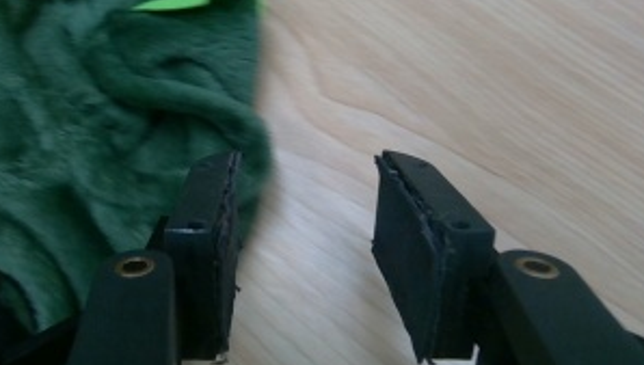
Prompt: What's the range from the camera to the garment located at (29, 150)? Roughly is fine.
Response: 11 cm

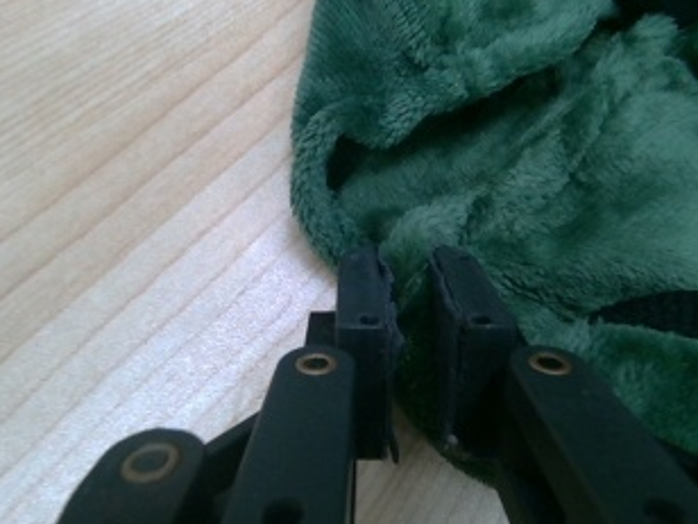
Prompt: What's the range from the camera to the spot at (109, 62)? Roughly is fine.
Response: 13 cm

